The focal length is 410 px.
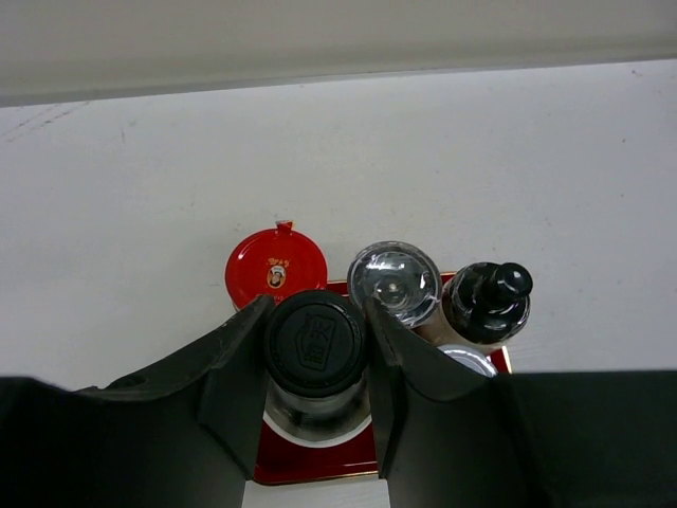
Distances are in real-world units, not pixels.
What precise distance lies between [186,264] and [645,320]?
46.2 centimetres

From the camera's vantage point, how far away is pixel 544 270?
42.5 centimetres

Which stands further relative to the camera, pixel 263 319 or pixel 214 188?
pixel 214 188

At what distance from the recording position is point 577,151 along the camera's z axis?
1.635 feet

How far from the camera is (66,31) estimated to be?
1.535 ft

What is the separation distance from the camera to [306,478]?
0.329 metres

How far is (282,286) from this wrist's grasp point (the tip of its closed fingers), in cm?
11.2

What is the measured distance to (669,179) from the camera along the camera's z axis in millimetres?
485

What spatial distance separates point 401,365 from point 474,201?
41.4cm

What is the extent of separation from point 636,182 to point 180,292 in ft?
1.731

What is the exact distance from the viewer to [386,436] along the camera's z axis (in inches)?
3.35

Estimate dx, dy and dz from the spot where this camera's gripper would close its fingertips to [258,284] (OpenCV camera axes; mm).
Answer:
(-40, -1, 109)

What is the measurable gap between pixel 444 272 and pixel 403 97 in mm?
248

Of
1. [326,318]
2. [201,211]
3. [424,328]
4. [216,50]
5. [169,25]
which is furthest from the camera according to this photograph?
[216,50]

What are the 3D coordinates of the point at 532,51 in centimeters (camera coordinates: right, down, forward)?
(28.5, -29.4, 57.4)

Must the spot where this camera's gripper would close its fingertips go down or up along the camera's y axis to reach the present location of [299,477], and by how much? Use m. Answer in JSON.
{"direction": "down", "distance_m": 0.158}

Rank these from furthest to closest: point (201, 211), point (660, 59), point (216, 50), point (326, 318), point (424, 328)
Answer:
point (660, 59) > point (216, 50) > point (201, 211) > point (424, 328) > point (326, 318)

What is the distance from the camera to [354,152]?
1.590 ft

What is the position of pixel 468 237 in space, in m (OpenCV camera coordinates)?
(0.147, -0.024, 0.439)

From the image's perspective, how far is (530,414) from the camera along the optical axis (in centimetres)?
3.1

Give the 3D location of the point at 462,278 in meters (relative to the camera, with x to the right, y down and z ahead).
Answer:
(0.093, 0.013, 0.290)

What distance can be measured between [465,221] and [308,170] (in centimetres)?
18.4

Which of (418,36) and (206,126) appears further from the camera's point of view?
(418,36)

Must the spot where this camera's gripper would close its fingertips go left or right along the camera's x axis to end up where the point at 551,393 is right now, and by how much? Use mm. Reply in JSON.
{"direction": "right", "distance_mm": 22}

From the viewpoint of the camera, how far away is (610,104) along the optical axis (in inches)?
21.15

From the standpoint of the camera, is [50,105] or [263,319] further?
[50,105]

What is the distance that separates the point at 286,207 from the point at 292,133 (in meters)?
0.106
